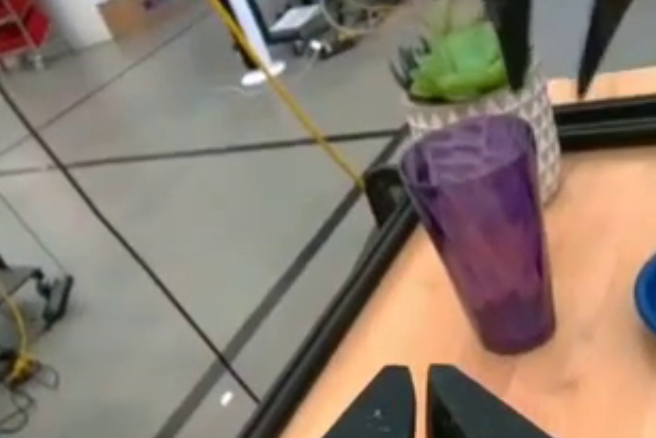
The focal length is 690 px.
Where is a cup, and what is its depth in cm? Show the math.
Location: (471, 163)
Opposite edges: (464, 120), (490, 349)
Apparent size = √((490 - 464)² + (349 - 120)²) = 230 px
Actual size ≈ 17.1 cm
Depth = focal length × actual size / apparent size = 690 × 17.1 / 230 = 51.3 cm
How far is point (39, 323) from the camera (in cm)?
300.8
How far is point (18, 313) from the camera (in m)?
3.065
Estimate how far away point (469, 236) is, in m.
0.466
